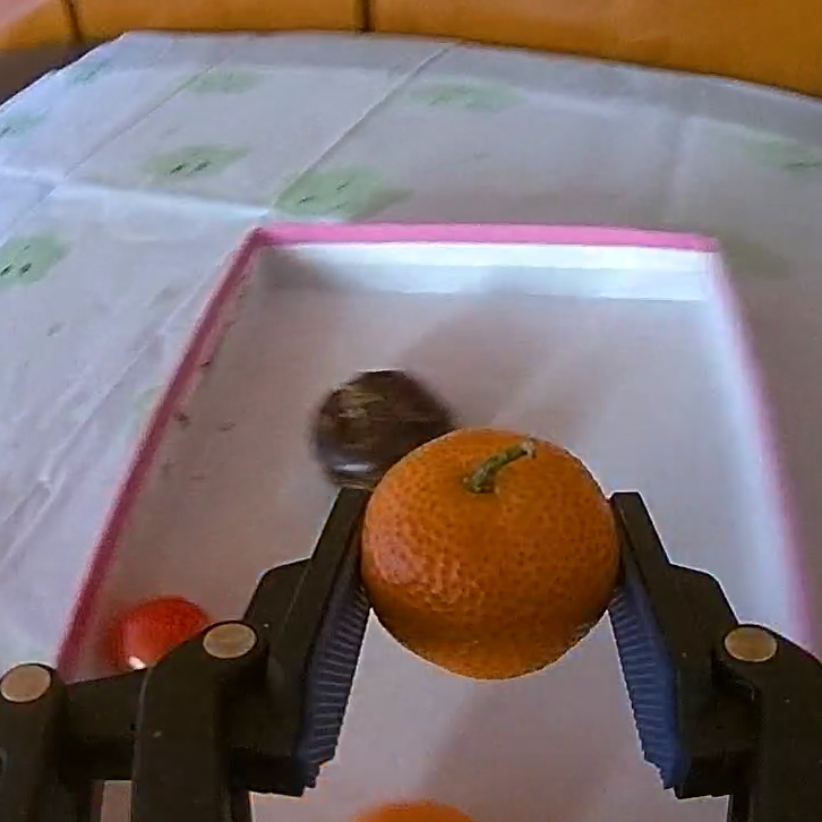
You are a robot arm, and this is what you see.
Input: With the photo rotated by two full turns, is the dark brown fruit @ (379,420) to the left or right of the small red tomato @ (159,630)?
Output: right
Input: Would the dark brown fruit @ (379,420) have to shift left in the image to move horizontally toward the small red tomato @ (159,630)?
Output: yes
